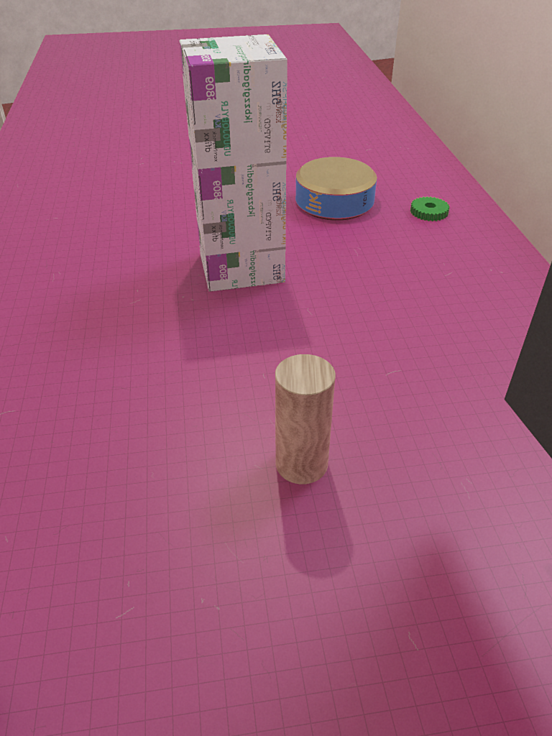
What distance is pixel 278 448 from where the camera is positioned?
0.38 meters

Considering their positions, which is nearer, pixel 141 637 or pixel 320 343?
pixel 141 637

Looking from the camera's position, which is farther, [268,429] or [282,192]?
[282,192]

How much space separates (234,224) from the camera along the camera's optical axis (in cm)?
51.0

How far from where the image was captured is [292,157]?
2.500ft

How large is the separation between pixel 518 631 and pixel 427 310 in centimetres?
27.7

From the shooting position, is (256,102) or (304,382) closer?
(304,382)

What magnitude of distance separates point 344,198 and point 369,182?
34 millimetres

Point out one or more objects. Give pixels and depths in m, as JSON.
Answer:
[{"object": "gear", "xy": [430, 208], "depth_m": 0.646}, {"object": "cylinder", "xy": [303, 417], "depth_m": 0.351}]

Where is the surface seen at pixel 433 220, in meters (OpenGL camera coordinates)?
(0.163, 0.153, -0.641)

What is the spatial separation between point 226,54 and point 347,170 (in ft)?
0.78

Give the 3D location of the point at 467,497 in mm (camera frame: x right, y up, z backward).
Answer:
(119, -80, -385)

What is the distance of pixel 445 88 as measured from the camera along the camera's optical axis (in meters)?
1.07

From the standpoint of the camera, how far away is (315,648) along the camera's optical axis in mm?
316

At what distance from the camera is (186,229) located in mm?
631

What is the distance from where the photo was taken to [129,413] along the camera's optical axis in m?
0.44

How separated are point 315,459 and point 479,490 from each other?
10.7 centimetres

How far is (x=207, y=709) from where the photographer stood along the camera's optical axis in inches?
11.61
